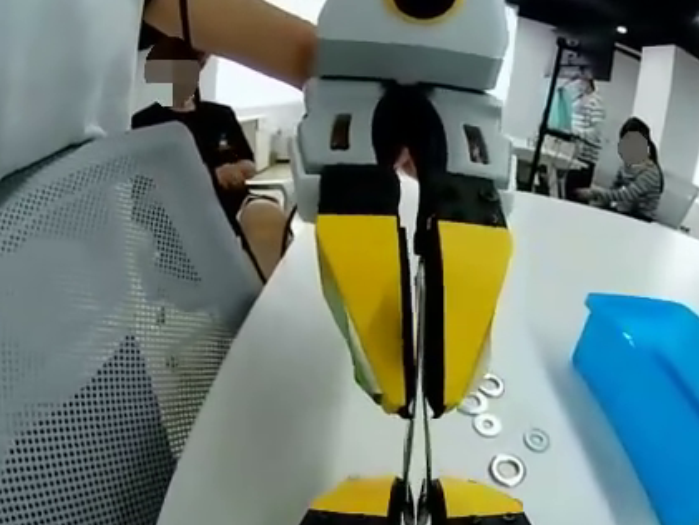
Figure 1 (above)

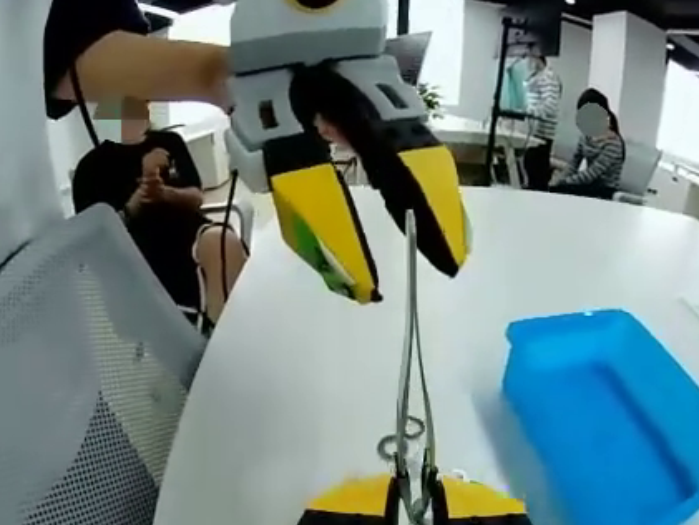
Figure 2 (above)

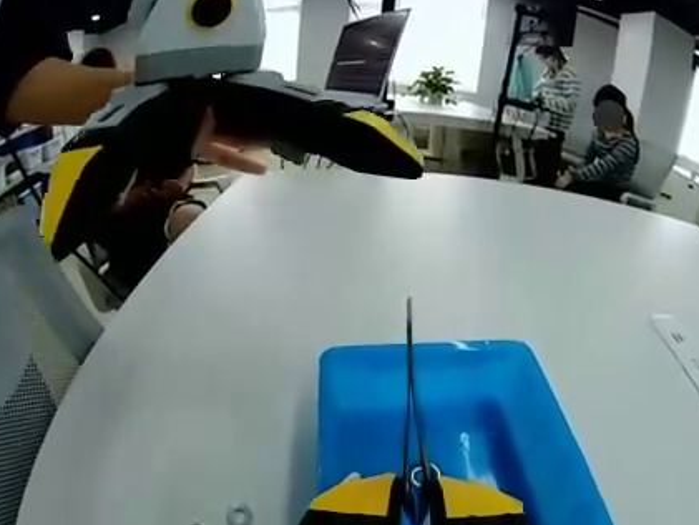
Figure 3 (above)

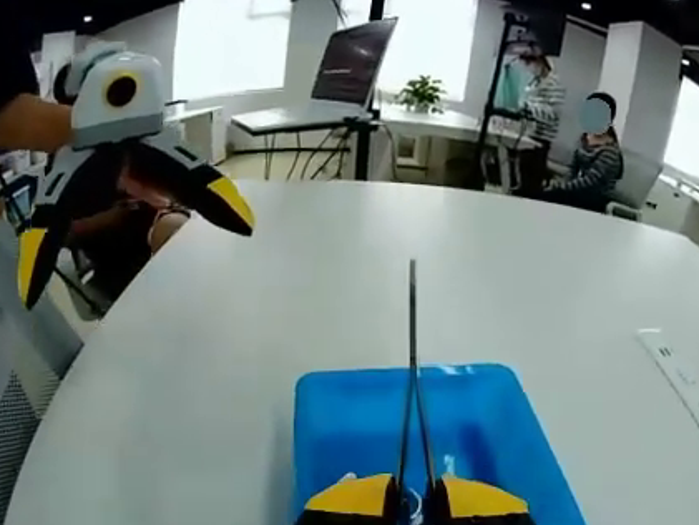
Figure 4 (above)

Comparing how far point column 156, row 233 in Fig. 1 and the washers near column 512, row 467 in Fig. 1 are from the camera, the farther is point column 156, row 233 in Fig. 1.
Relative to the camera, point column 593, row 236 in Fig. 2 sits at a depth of 490 millimeters.
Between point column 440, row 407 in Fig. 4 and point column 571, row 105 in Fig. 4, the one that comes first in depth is point column 440, row 407 in Fig. 4.
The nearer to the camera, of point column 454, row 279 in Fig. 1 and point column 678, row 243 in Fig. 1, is point column 454, row 279 in Fig. 1.
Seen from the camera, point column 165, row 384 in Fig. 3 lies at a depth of 229 millimeters.
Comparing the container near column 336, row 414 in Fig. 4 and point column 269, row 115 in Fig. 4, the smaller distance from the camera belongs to the container near column 336, row 414 in Fig. 4.
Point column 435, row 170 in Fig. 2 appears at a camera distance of 122 millimeters.
